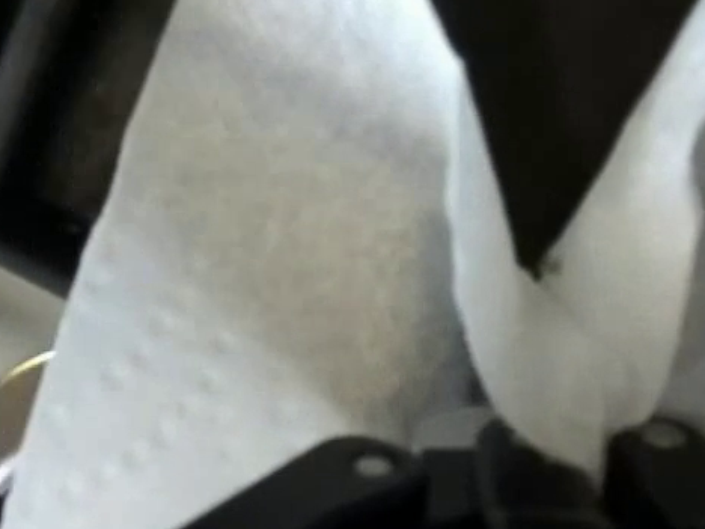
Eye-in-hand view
### Let me know the depth of point (53, 6). Give it in centimeters. No need to be exact.
14

### Range to point (339, 483) (centimeters)? No need to be exact.
12

### How far from the camera would you say point (309, 351) is (centimeters)? No need to be exact.
16

### Range to point (140, 192) (centimeters)? No need to be exact.
15

### distance from point (140, 192) to point (283, 273) (centimeters)? No need to be exact.
2

### Give the depth of point (660, 342) relative to the camera. Give it in centimeters. No need to be exact.
15

### how far away is point (62, 516) from the camera in this shot
Give it in centimeters. No need to be exact.
16

### If I'm looking through this camera, how far away is point (283, 273) (centimeters)? No need to be exact.
16

